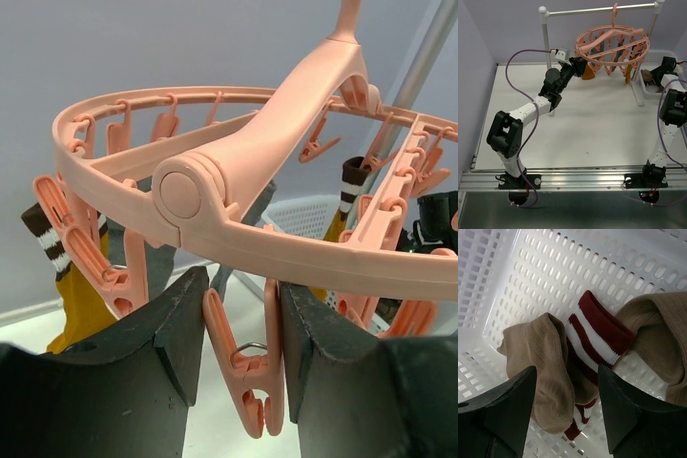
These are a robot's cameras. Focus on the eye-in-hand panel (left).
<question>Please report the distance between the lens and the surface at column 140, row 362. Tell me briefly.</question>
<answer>About 6.9 cm.</answer>
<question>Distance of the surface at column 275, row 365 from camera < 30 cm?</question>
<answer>Yep</answer>
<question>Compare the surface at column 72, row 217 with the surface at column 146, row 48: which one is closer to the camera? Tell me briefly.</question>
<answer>The surface at column 72, row 217 is closer.</answer>
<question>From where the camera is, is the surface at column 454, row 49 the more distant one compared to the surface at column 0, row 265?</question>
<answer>Yep</answer>
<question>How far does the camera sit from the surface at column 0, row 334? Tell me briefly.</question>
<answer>Estimated at 45.5 cm.</answer>
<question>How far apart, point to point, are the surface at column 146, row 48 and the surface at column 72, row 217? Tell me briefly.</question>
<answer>29.2 cm or so.</answer>
